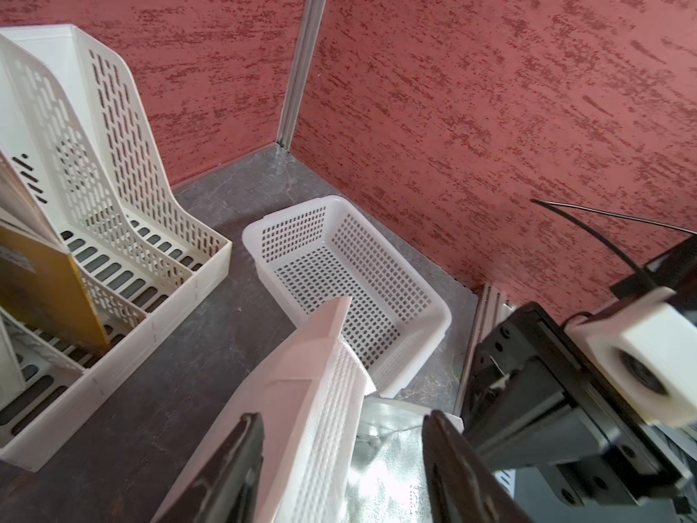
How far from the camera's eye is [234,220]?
2.069 feet

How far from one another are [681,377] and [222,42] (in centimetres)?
70.9

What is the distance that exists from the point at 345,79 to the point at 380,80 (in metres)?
0.097

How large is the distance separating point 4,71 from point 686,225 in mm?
1090

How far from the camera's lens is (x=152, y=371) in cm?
41.2

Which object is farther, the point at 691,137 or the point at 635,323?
the point at 691,137

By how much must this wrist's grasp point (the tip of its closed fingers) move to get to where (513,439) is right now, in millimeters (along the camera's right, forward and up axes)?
(89, 62, -39)

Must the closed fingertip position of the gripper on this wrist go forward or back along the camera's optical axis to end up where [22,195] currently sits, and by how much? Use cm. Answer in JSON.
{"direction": "forward", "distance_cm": 15.5}

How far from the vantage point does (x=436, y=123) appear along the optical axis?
0.700 meters

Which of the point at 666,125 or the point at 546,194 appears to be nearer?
the point at 666,125

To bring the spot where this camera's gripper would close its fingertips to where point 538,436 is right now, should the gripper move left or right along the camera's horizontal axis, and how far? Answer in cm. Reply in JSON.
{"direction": "right", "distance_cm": 10.1}

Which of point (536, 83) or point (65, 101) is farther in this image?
point (536, 83)

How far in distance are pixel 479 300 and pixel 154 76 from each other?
33.24 inches

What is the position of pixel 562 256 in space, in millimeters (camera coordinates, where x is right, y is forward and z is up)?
(519, 722, 11)

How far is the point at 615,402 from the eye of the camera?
0.527 ft

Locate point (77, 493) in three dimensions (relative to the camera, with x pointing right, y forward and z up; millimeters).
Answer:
(-299, 318, -239)

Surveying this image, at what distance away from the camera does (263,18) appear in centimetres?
59.5

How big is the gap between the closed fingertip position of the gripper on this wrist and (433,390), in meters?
0.543

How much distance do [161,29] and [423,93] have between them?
0.520 m

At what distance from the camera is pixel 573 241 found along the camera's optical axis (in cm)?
69.4

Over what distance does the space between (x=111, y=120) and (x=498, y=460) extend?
1.915 feet

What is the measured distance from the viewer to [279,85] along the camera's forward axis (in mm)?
767

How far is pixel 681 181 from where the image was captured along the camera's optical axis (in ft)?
1.836

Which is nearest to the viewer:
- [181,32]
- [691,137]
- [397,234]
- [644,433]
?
[644,433]

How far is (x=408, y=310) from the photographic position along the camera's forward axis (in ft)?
2.022

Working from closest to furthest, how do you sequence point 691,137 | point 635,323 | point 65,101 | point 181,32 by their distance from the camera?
point 635,323 < point 65,101 < point 181,32 < point 691,137

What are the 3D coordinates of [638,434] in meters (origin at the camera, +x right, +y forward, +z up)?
(0.150, 0.155, -0.084)
